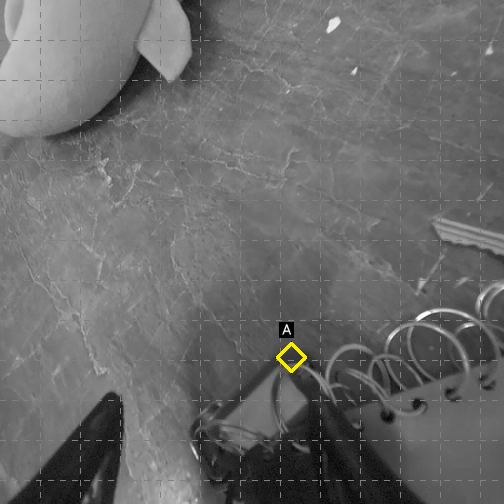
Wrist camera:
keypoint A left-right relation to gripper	Right
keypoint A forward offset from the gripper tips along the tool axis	2.1 cm
